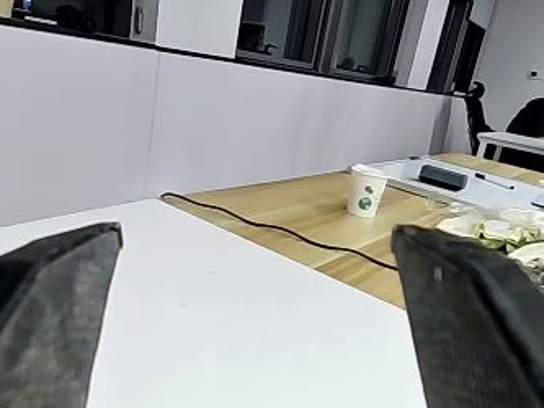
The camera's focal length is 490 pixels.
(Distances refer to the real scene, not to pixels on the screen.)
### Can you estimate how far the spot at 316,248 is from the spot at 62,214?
34.5 cm.

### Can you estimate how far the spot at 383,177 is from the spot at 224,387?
61.8 cm.

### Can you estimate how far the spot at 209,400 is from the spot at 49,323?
30.3 cm.

